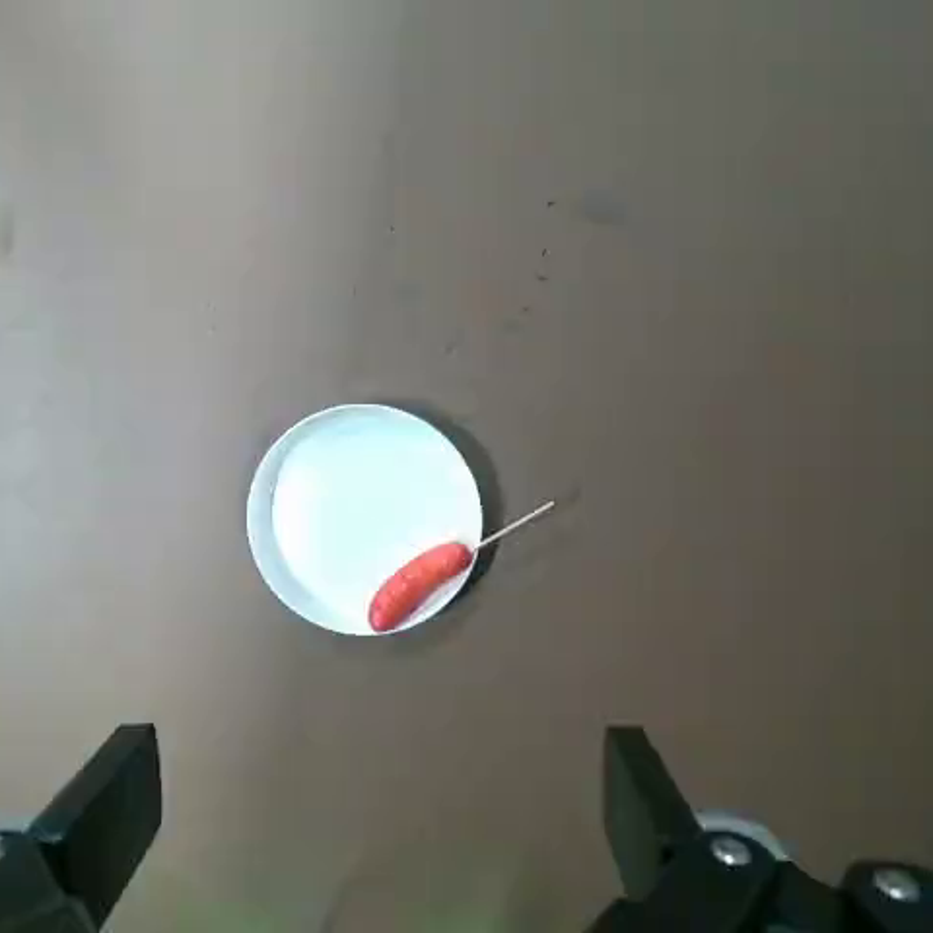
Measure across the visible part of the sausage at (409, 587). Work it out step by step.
Physical size: about 9.4 cm
Opposite edges: (370, 621), (462, 543)
Size in pixels = sqrt((462 - 370)^2 + (621 - 543)^2) = 121 px
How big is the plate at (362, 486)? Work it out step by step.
Physical size: about 18.1 cm
Opposite edges: (270, 586), (442, 434)
Size in pixels = sqrt((442 - 270)^2 + (586 - 434)^2) = 230 px
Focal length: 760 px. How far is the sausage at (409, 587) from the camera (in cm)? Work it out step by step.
Distance = focal length * physical size / size in pixels = 760 * 9.4 / 121 = 59.0 cm
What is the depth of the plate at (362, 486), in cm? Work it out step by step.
Distance = focal length * physical size / size in pixels = 760 * 18.1 / 230 = 59.8 cm
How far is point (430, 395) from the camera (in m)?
0.587
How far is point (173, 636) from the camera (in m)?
0.620
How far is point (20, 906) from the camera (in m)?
0.082
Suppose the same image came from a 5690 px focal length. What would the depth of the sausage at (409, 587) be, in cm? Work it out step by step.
Distance = focal length * physical size / size in pixels = 5690 * 9.4 / 121 = 442.0 cm
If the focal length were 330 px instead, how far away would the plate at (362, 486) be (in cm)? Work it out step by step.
Distance = focal length * physical size / size in pixels = 330 * 18.1 / 230 = 26.0 cm
